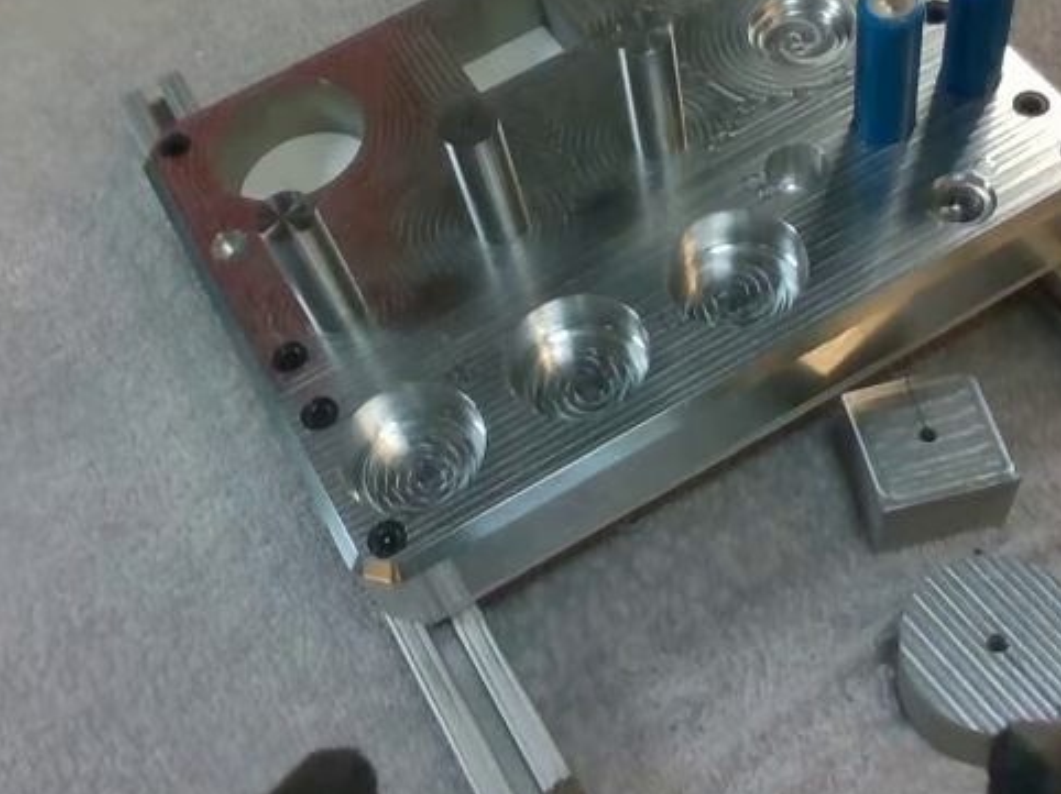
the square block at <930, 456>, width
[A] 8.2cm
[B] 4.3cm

[B] 4.3cm

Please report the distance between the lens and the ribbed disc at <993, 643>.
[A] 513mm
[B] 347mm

[B] 347mm

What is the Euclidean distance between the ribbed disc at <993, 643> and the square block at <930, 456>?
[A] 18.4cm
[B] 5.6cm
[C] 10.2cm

[B] 5.6cm

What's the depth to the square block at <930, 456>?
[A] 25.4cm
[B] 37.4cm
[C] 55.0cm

[B] 37.4cm

